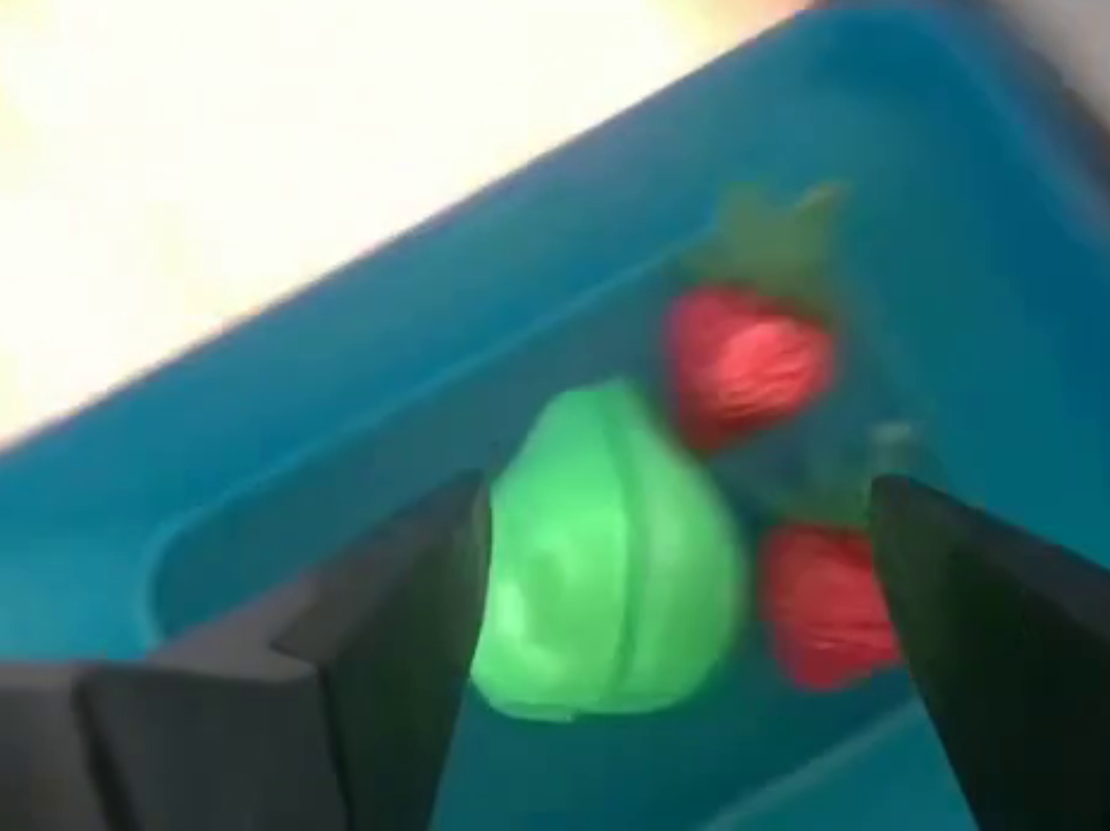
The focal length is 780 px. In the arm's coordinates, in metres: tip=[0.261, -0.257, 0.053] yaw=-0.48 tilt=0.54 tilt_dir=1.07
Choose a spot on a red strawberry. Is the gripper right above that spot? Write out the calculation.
Red strawberry: at (819, 595)
Spot straight below the gripper: (663, 528)
Gap right in the image ≈ 0.030 m
Gap up in the image ≈ -0.012 m
Image right, in the arm's axes = (cos(yaw), sin(yaw)) = (cos(-0.48), sin(-0.48)) = (0.887, -0.462)
Image up, in the arm's axes = (-sin(yaw), cos(yaw)) = (0.462, 0.887)
Move = gap right × image right + gap up × image up = 0.030 × (0.887, -0.462) + (-0.012) × (0.462, 0.887) = (0.021, -0.025) m
New position = tip + move = (0.261, -0.257) + (0.021, -0.025) = (0.282, -0.282) m
Distance to move = √(0.021² + (-0.025)²) = 0.033 m
Lined up (within 0.02 m)? 0.033 ≥ 0.02, so no
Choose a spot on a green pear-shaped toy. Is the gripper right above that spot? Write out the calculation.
Green pear-shaped toy: at (617, 588)
Spot straight below the gripper: (663, 528)
Gap right in the image ≈ -0.007 m
Gap up in the image ≈ -0.010 m
Image right, in the arm's axes = (cos(yaw), sin(yaw)) = (cos(-0.48), sin(-0.48)) = (0.887, -0.462)
Image up, in the arm's axes = (-sin(yaw), cos(yaw)) = (0.462, 0.887)
Move = gap right × image right + gap up × image up = -0.007 × (0.887, -0.462) + (-0.010) × (0.462, 0.887) = (-0.011, -0.006) m
New position = tip + move = (0.261, -0.257) + (-0.011, -0.006) = (0.250, -0.263) m
Distance to move = √((-0.011)² + (-0.006)²) = 0.013 m
Lined up (within 0.02 m)? 0.013 < 0.02, so yes
